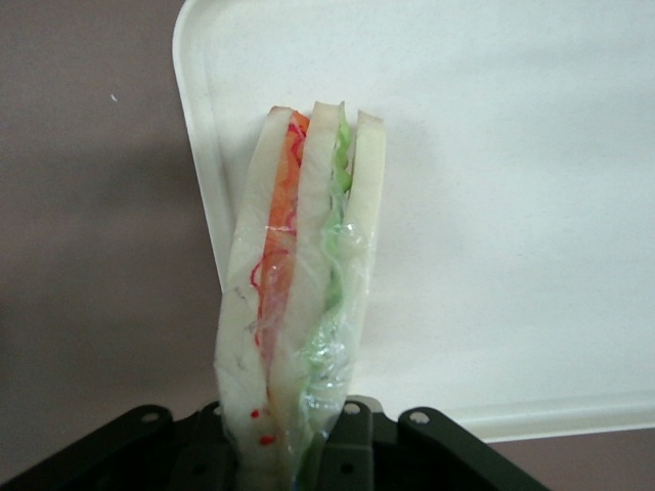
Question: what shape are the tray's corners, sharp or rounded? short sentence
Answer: The visible corner is rounded.

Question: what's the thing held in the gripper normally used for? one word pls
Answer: Eating

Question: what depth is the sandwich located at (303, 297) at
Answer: 4.6 inches

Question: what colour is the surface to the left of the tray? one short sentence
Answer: It's a greyish brown.

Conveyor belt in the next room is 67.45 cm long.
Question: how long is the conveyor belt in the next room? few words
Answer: 67.45 cm long

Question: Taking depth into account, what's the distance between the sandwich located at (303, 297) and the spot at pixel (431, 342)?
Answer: 5.7 inches

